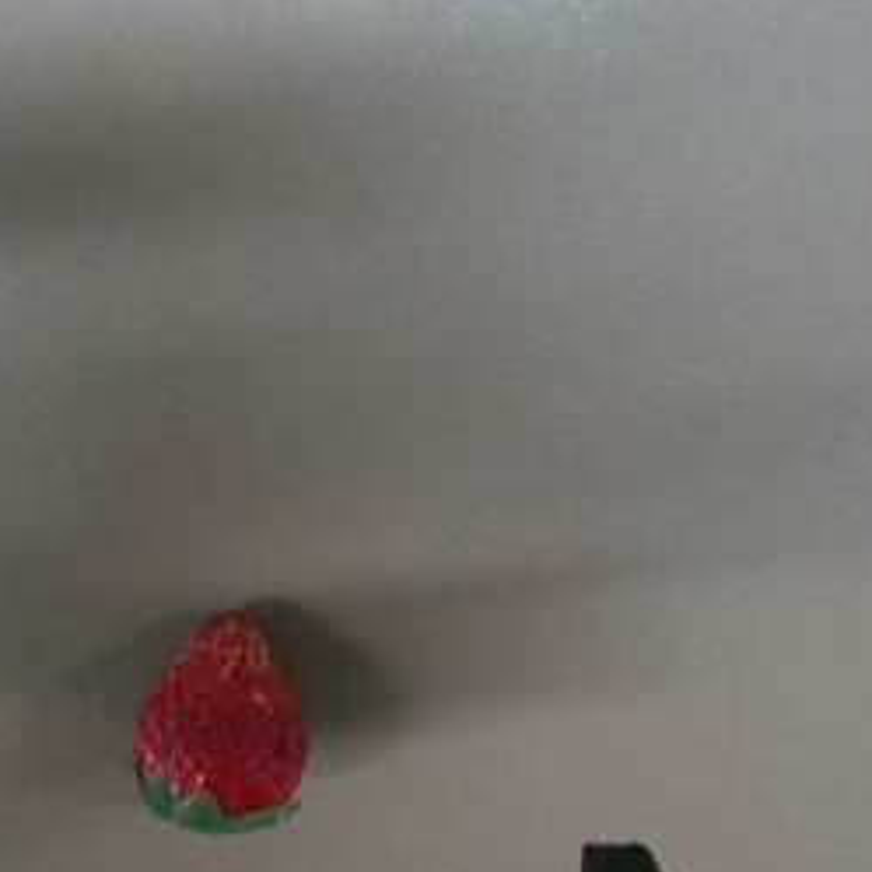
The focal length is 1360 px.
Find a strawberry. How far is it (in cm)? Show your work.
Position in the image: (218, 719)
Endpoints: (178, 662), (259, 825)
Size in the image = √((259 - 178)² + (825 - 662)²) = 182 px
Actual size ≈ 3.2 cm
Depth = focal length · actual size / size in the image = 1360 · 3.2 / 182 = 23.9 cm
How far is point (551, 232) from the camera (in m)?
0.24
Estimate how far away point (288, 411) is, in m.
0.24
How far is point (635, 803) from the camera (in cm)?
26.5
